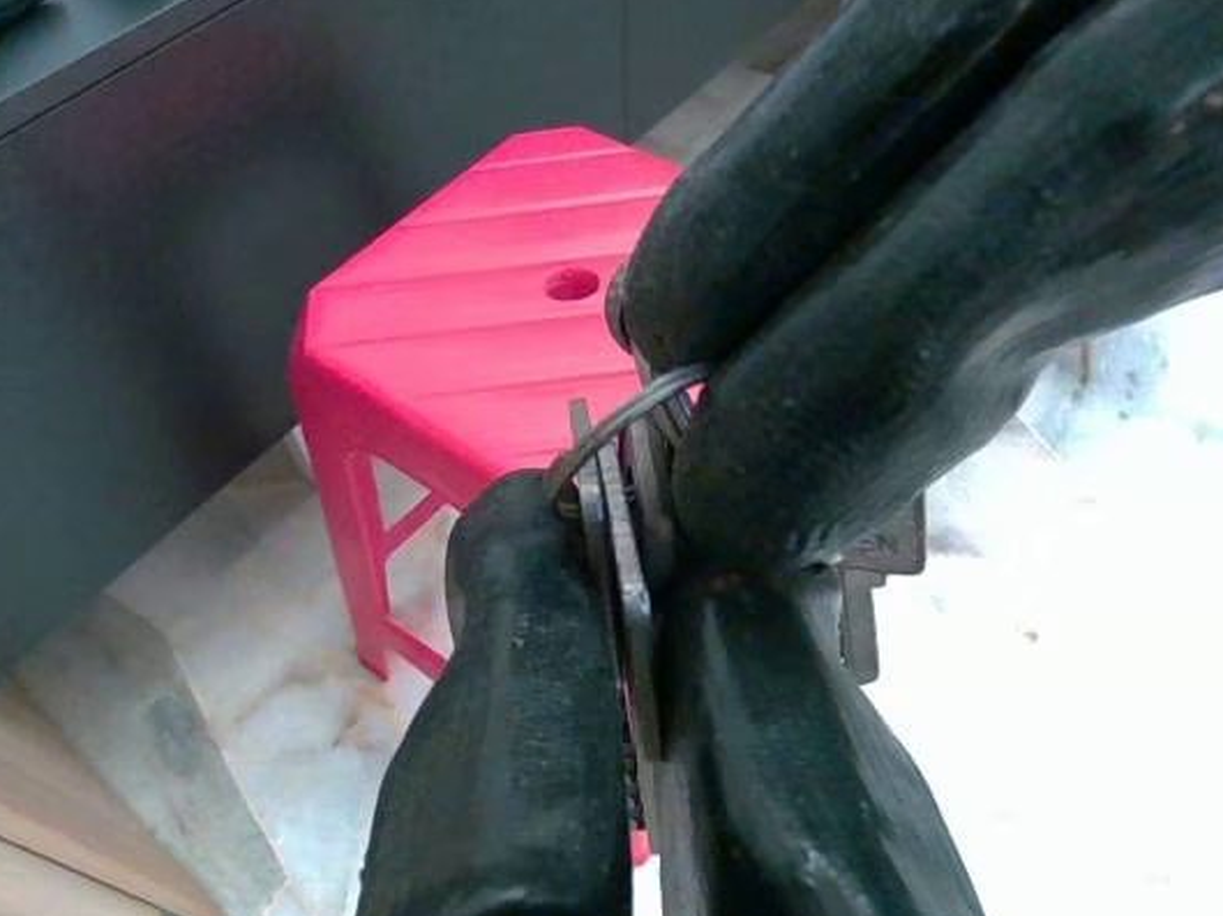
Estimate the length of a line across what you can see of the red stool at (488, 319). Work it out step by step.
Real span ≈ 34.9 cm
Edge pixels: (332, 544), (612, 143)
Span in the image = √((612 - 332)² + (544 - 143)²) = 489 px
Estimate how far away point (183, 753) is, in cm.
89.1
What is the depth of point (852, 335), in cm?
6.4
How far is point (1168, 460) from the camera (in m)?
0.950
